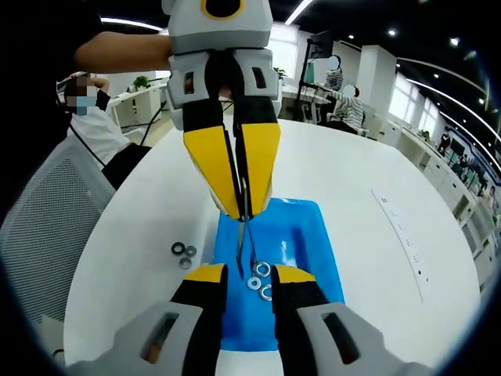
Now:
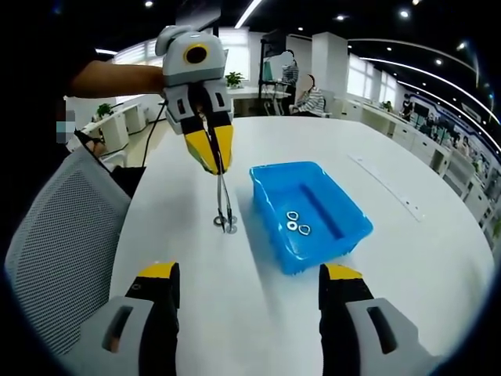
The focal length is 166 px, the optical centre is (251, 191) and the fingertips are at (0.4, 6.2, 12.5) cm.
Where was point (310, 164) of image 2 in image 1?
[310, 205]
